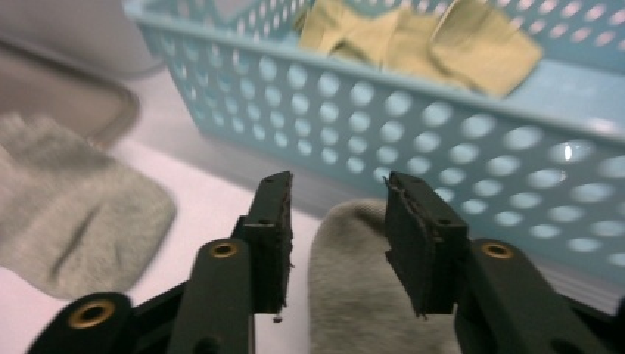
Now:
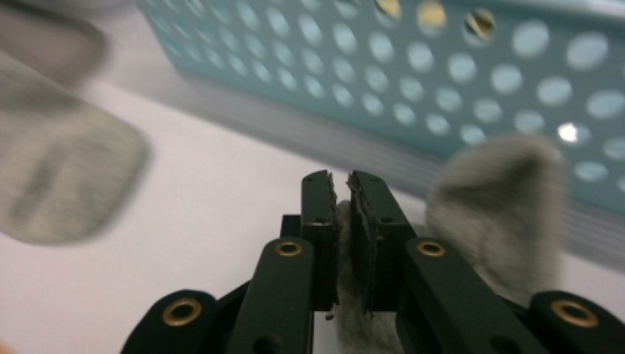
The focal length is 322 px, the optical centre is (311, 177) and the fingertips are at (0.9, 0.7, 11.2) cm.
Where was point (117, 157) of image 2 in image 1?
[146, 216]
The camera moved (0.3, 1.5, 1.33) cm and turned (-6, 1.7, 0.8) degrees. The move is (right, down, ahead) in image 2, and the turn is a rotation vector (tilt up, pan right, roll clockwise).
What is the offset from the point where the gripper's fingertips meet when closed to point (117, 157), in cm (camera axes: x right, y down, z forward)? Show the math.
Same point in image 1: (146, 216)
Lens distortion: small
Without the rotation = (146, 216) rotated by (6, -1.7, -0.8) degrees = (135, 185)
Shift in y = 185 - 157 = 28 px
Pixels from centre = 185 - 177 = 8 px
Depth = (focal length * move down - pixels from centre * move ahead) / shift = (322 * 1.5 - 8 * 1.33) / 28 = (483 - 10.64) / 28 = 472.36 / 28 = 16.9 cm
Right of the camera = (x - centre x) * depth / focal length = (117 - 311) * 16.9 / 322 = -10.2 cm
Down from the camera = (y - centre y) * depth / focal length = (157 - 177) * 16.9 / 322 = -1.0 cm
From the fingertips = (right, down, depth) - fingertips = (-10.2, -1.0, 16.9) - (0.9, 0.7, 11.2) = (-11.1, -1.7, 5.7) cm
Would closing now pinch that exact spot? no
